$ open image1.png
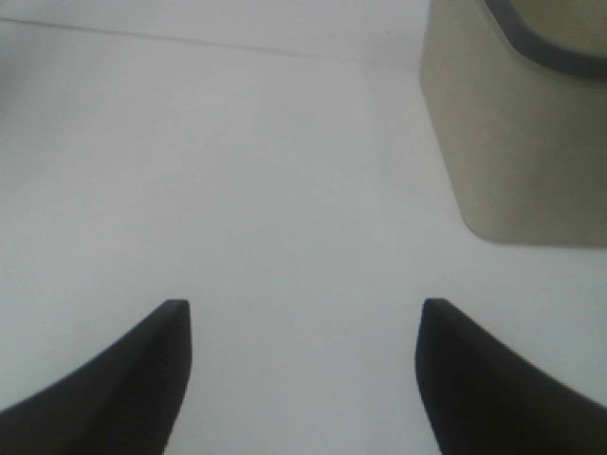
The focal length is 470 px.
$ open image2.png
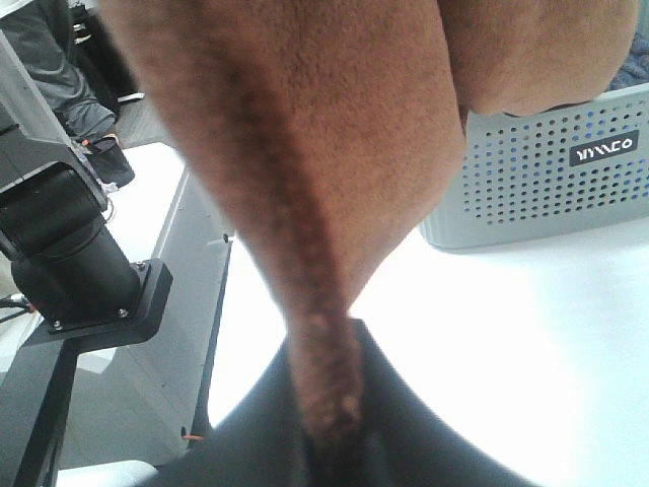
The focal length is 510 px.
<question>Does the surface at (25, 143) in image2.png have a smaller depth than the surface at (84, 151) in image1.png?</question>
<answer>No</answer>
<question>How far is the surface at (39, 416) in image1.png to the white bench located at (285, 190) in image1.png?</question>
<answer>262 mm</answer>
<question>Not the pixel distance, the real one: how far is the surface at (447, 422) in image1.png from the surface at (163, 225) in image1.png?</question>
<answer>239 mm</answer>
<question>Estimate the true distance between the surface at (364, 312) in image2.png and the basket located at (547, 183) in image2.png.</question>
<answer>209 mm</answer>
